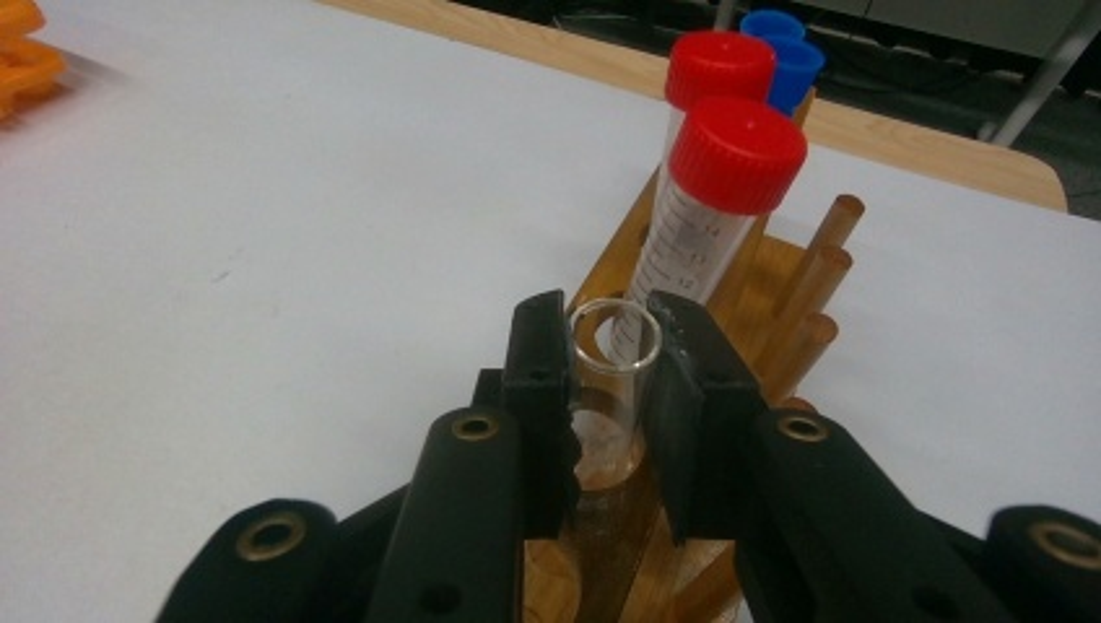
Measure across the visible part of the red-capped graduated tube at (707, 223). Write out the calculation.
Actual size ≈ 3.6 cm
Opposite edges: (678, 293), (760, 102)
Apparent size = √((760 − 678)² + (293 − 102)²) = 208 px
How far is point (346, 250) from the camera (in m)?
0.257
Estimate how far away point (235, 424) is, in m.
0.199
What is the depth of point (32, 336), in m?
0.220
